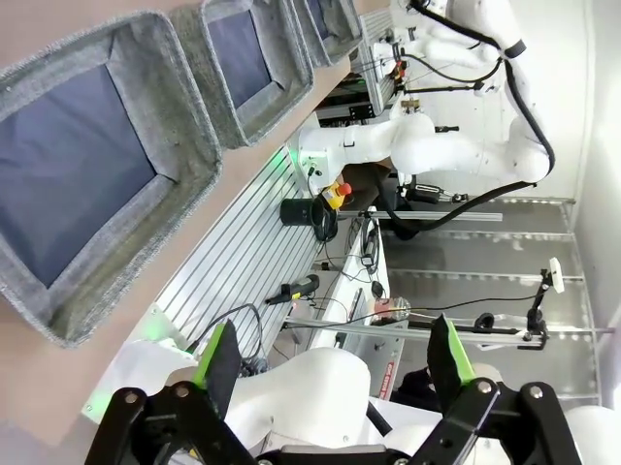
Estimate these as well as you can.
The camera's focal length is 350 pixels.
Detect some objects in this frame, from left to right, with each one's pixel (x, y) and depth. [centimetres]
- gray felt storage bin: [108, 139], 34.0 cm
- gray felt storage bin: [249, 61], 56.8 cm
- black cylindrical cup: [292, 211], 97.7 cm
- black handheld tool: [308, 285], 107.9 cm
- gray felt storage bin: [332, 29], 85.9 cm

